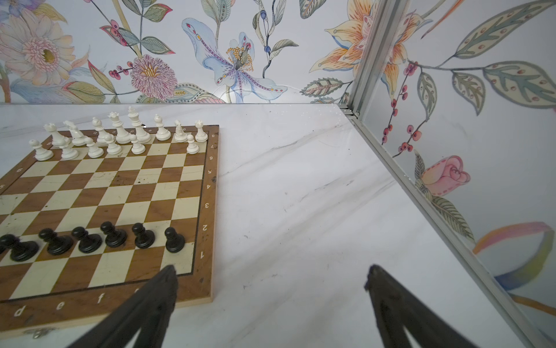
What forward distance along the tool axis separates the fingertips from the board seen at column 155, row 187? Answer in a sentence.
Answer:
Projected onto the approach axis, the distance from the fingertips to the board comes to 128 millimeters.
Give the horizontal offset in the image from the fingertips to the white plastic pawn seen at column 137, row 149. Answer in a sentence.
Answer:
Lining my fingers up with the white plastic pawn seen at column 137, row 149 takes a sideways move of 175 millimeters to the left.
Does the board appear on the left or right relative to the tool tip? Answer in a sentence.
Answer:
To line up with the board, the gripper must shift left.
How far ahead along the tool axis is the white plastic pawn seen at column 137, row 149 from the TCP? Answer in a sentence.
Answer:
Moving straight along its axis, the tool tip reaches the level of the white plastic pawn seen at column 137, row 149 after 183 millimeters.
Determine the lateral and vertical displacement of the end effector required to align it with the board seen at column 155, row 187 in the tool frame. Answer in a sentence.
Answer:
To line the gripper up with the board seen at column 155, row 187 in its own frame, it should move 130 millimeters to the left and 35 millimeters down.
